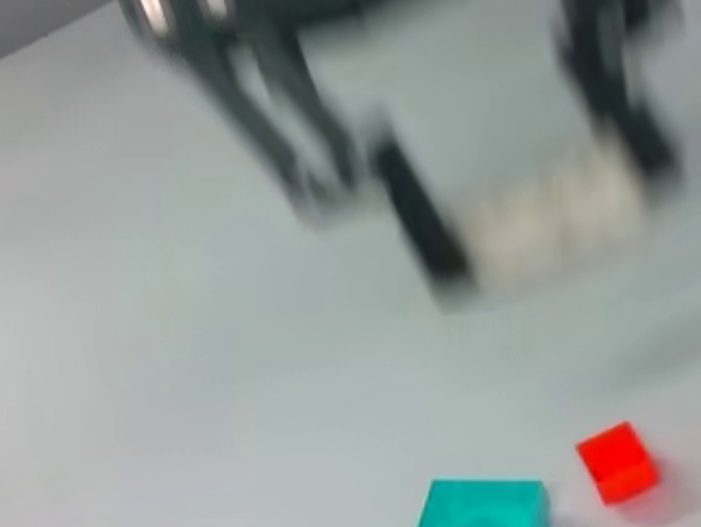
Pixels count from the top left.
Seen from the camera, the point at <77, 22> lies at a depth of 69.1 cm.
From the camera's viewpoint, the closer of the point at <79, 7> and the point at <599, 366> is the point at <599, 366>.
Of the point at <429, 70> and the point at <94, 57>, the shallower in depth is the point at <429, 70>.
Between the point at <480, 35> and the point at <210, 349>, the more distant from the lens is the point at <480, 35>.
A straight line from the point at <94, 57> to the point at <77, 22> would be 4.8 cm long.
